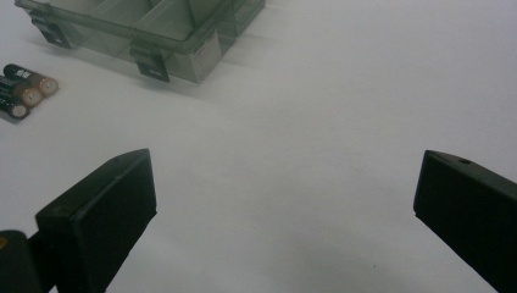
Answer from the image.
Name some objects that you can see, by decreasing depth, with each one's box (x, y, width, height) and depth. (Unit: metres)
- black battery: [4, 63, 55, 33]; 0.214 m
- black battery: [0, 76, 43, 31]; 0.208 m
- clear plastic organizer box: [16, 0, 249, 83]; 0.179 m

